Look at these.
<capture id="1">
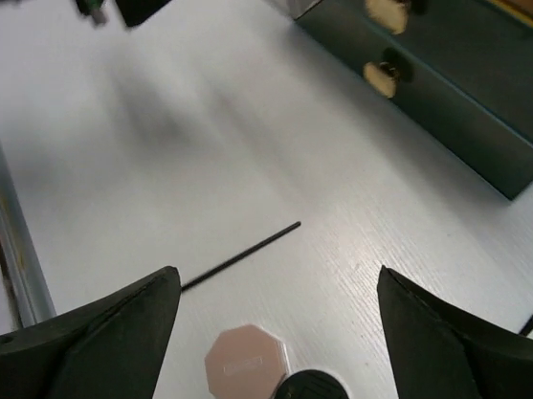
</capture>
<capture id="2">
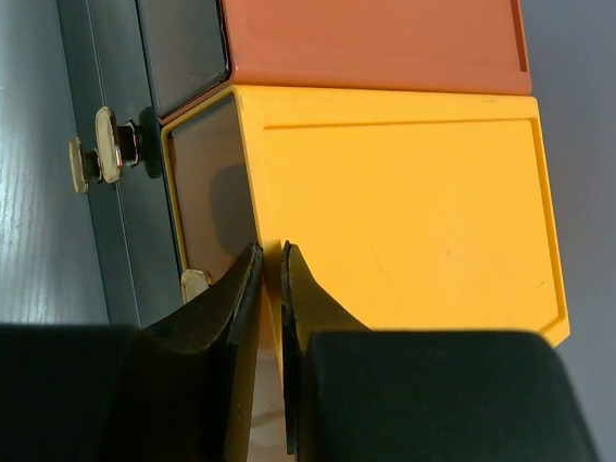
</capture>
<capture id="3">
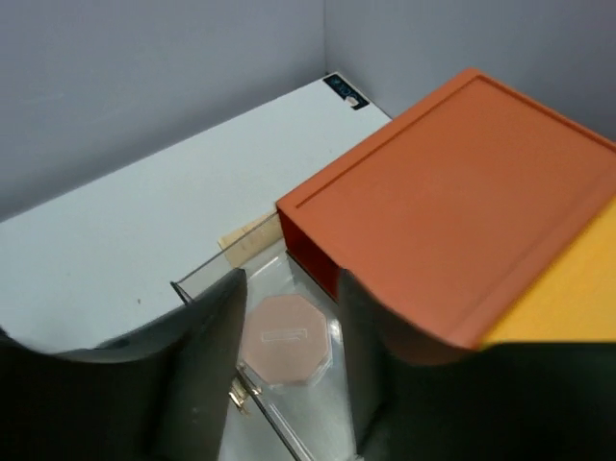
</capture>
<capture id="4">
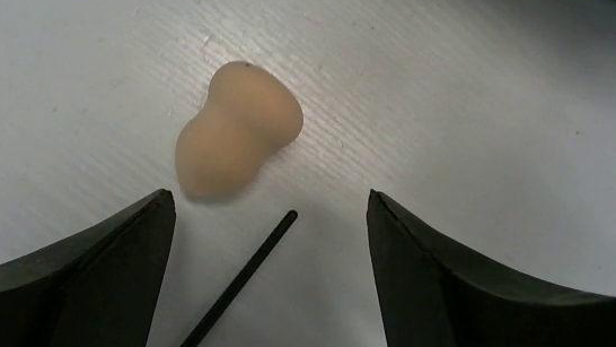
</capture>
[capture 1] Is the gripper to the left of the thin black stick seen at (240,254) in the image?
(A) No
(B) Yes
A
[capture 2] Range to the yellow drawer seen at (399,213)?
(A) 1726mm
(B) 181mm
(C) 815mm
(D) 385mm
B
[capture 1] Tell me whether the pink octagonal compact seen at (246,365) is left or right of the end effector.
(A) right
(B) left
B
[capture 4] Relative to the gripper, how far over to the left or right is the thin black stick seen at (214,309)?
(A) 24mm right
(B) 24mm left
B
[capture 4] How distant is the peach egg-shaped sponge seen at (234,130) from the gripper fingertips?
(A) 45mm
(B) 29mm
B
